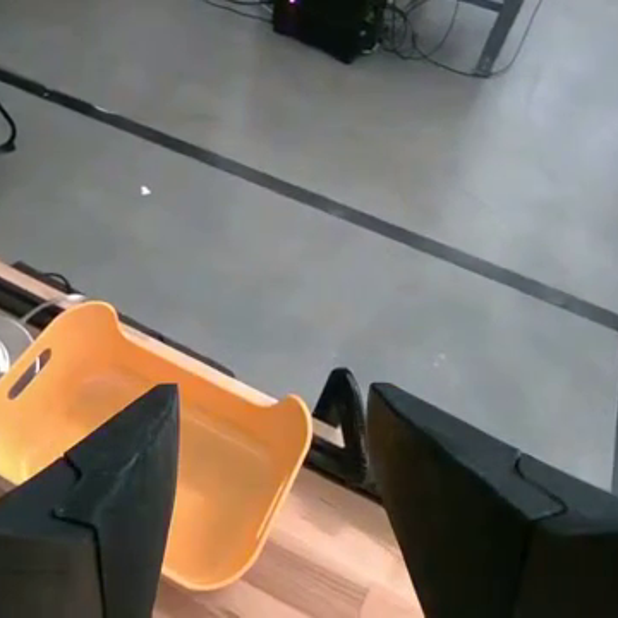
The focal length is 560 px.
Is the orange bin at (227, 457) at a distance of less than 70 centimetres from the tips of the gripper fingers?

yes

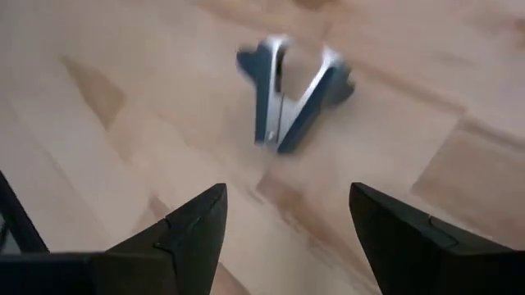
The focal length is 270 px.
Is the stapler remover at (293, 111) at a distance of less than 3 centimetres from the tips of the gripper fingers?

no

